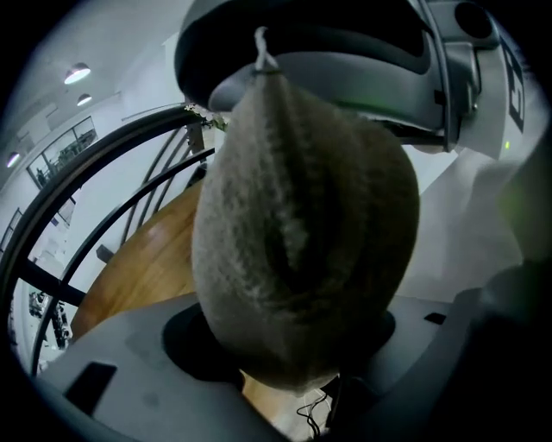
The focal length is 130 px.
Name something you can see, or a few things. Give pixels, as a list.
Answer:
- glasses case [303, 216]

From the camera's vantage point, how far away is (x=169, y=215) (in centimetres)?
37.8

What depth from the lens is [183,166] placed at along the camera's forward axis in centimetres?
48.6
